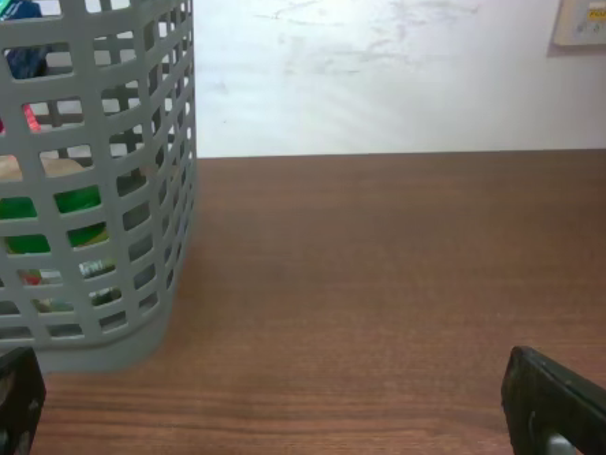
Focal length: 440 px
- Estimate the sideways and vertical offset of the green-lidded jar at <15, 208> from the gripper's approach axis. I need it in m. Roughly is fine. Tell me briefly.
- Go 0.14m to the left and 0.03m down.
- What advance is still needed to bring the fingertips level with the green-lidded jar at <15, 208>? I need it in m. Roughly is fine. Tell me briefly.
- 0.15m from the fingertips.
